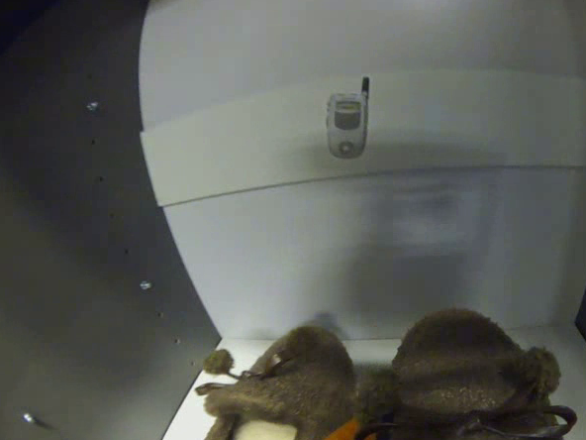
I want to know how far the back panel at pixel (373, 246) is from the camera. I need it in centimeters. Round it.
22

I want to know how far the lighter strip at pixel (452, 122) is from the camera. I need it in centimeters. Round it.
17

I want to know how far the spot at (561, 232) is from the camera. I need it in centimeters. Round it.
16

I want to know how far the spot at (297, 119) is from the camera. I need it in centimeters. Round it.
20

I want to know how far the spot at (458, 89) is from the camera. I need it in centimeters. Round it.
16

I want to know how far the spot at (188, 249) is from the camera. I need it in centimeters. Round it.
28

